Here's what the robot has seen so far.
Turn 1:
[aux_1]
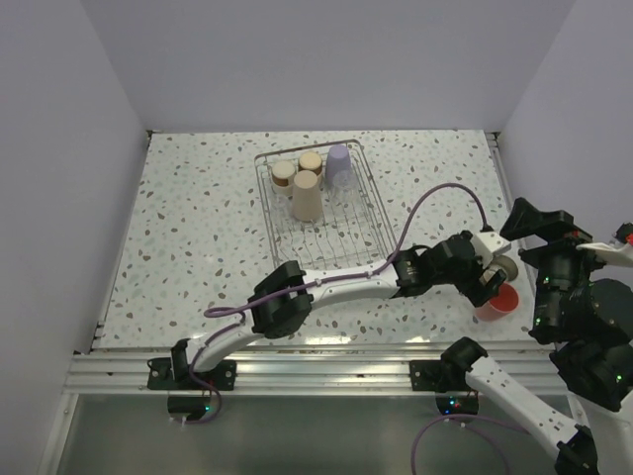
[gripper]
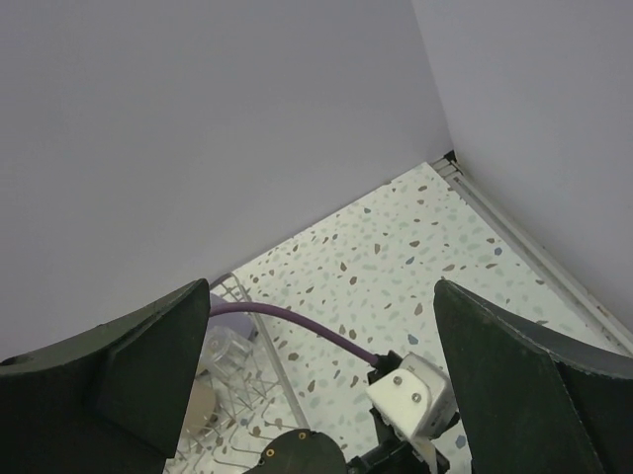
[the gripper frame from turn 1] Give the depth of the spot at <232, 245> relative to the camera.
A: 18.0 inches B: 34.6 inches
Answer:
B
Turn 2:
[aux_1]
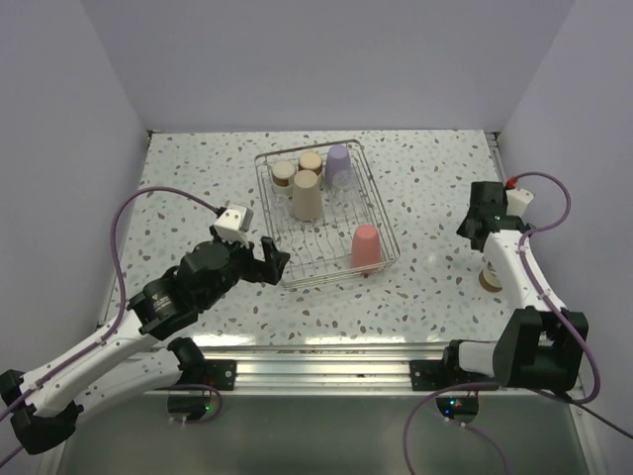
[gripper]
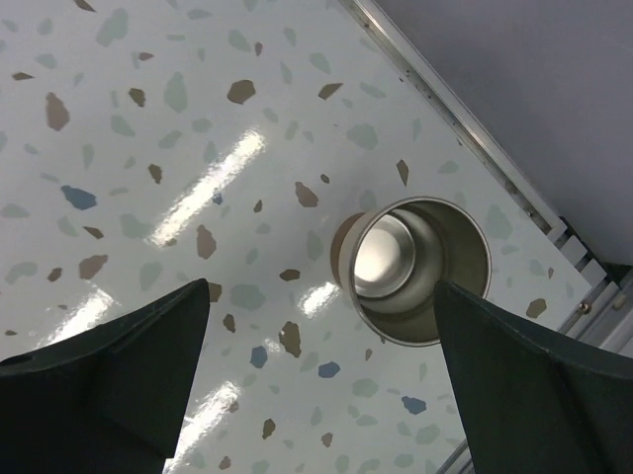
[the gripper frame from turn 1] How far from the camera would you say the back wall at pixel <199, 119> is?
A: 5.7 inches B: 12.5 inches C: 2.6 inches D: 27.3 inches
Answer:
D
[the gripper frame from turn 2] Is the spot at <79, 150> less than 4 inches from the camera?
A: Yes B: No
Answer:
B
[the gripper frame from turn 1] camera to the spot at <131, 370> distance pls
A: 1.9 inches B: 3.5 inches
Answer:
B
